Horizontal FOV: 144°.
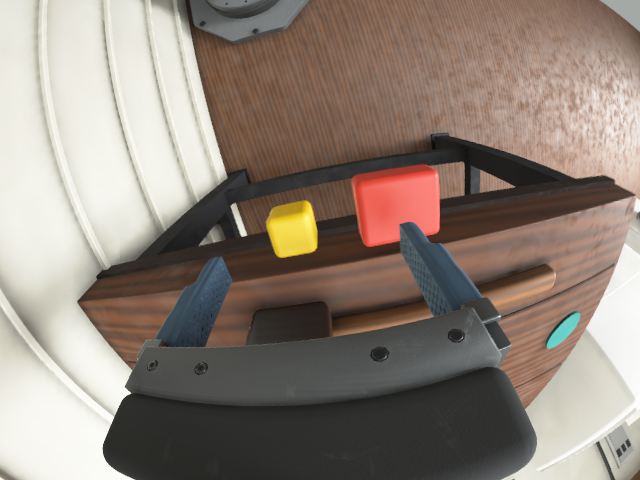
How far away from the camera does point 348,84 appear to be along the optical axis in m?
0.79

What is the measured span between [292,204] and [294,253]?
0.04 m

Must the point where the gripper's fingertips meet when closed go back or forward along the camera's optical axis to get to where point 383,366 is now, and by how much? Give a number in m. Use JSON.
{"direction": "back", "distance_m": 0.100}

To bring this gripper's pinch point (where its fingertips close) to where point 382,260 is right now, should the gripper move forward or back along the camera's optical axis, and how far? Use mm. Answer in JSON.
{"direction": "forward", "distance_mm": 61}

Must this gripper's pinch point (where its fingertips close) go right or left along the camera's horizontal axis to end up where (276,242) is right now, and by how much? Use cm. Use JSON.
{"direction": "left", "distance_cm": 2.2}

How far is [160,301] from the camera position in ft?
0.78

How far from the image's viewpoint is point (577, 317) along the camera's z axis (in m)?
0.28

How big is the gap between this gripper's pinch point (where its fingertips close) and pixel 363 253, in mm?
82

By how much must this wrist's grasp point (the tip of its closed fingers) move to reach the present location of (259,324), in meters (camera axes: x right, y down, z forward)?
(-0.048, 0.067, 0.061)

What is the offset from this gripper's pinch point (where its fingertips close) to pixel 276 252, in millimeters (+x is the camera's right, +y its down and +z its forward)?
(-23, 0, 16)

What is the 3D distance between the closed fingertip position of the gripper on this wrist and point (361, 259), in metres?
0.07

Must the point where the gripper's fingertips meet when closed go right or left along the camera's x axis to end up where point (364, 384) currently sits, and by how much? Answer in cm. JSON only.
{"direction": "right", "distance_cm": 1.6}

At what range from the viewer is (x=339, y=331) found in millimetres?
222

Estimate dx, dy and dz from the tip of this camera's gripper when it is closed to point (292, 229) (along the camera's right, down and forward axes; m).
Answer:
(-0.011, -0.015, 0.007)

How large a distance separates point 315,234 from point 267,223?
33mm

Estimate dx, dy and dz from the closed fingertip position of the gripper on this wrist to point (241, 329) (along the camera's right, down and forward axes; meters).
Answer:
(-0.079, 0.088, 0.101)

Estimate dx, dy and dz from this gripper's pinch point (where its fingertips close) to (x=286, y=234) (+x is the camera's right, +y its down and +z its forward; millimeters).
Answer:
(-15, -12, 9)

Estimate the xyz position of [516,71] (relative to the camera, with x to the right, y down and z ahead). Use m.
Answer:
(0.864, -0.741, 0.706)

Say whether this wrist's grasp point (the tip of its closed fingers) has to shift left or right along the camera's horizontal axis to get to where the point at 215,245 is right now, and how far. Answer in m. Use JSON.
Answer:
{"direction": "left", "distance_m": 0.122}

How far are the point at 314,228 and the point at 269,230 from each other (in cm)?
3.1
